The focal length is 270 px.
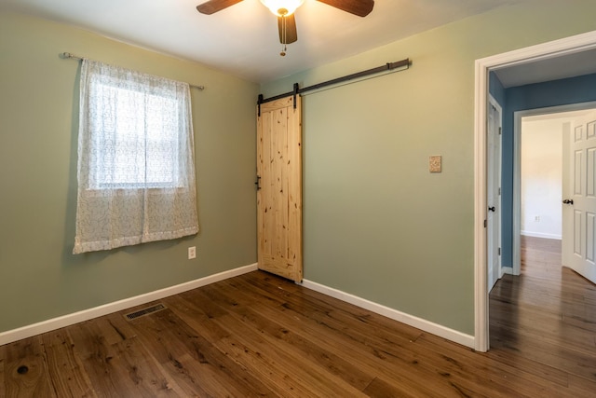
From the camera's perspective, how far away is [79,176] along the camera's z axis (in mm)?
2242

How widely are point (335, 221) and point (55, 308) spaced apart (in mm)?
2534

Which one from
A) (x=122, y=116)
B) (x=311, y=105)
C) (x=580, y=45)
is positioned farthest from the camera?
(x=311, y=105)

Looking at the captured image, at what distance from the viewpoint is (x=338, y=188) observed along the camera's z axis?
2.81 meters

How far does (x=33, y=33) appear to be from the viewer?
2070mm

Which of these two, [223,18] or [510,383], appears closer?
[510,383]

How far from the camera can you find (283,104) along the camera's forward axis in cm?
322

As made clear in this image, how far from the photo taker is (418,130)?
224cm

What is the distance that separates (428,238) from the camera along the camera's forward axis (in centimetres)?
222

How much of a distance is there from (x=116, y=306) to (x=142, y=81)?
6.86ft

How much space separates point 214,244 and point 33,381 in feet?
5.87

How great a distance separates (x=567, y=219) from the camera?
3.61 meters

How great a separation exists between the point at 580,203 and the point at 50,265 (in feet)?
18.3

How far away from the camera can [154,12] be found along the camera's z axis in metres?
1.98

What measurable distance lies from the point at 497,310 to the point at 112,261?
11.8 feet

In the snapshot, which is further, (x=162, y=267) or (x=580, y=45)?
(x=162, y=267)

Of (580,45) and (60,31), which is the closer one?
(580,45)

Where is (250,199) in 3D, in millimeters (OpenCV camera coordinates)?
(-615, 12, 3586)

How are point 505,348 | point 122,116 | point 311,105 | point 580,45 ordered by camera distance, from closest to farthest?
point 580,45
point 505,348
point 122,116
point 311,105

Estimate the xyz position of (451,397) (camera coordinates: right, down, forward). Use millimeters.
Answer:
(861, 1115, 1540)

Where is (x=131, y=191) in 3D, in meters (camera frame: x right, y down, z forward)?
(-1.54, -0.07, 2.54)

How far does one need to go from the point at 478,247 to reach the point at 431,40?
1.62 meters

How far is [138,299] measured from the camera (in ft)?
8.71
